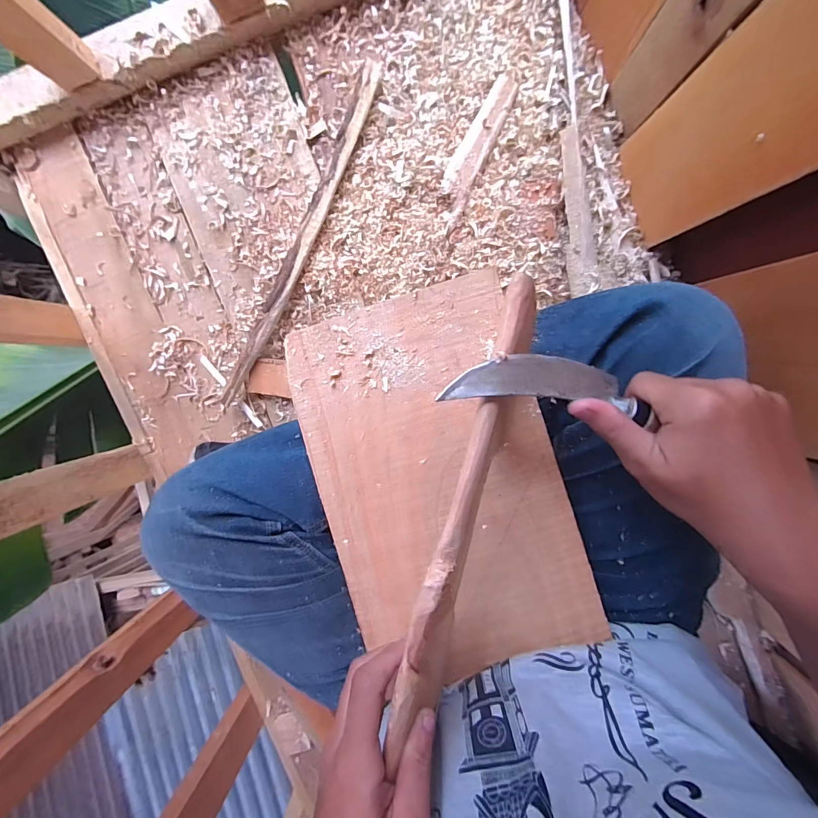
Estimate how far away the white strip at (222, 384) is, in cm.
54.2
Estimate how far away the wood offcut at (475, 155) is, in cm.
46.5
